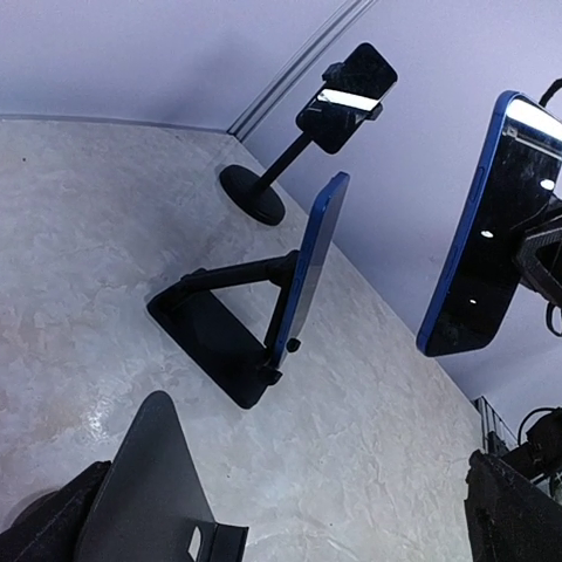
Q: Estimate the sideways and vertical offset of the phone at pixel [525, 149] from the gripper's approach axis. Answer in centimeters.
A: 11.5 centimeters to the right; 6.9 centimeters up
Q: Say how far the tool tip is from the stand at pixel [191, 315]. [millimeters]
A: 248 millimeters
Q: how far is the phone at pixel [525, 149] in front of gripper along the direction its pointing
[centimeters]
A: 12.0 centimeters
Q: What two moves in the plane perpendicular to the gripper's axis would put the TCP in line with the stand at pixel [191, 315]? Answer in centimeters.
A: 7.8 centimeters to the left; 8.2 centimeters down
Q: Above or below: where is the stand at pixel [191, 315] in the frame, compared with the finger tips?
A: above
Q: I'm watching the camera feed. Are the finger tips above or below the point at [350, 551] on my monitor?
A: above
